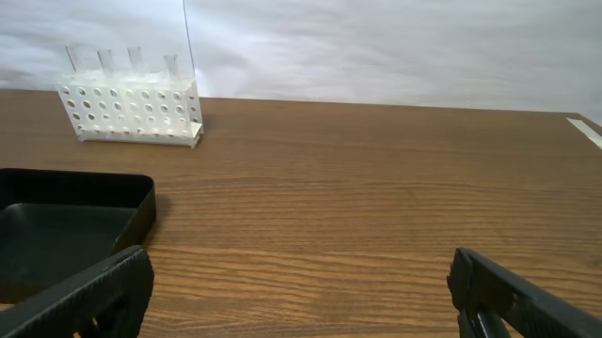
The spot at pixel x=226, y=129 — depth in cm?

~50.9 cm

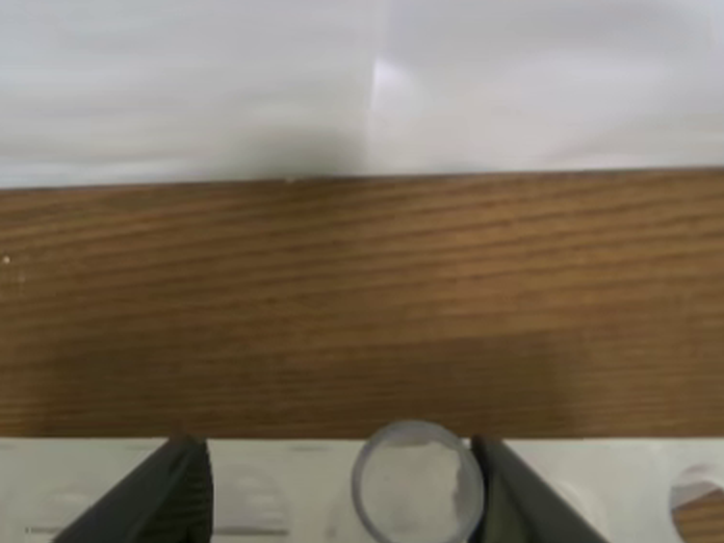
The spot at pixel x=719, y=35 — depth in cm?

~22.9 cm

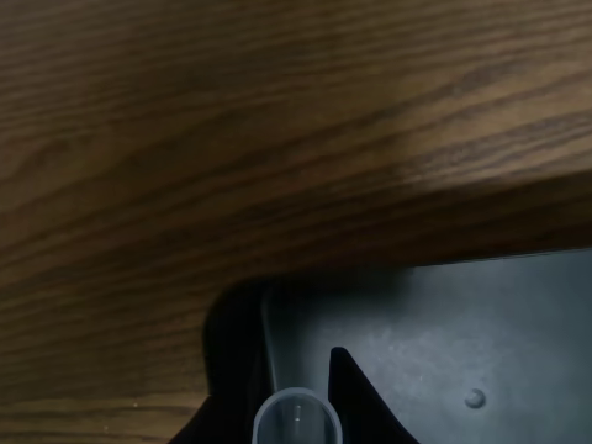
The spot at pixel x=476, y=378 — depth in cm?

~15.8 cm

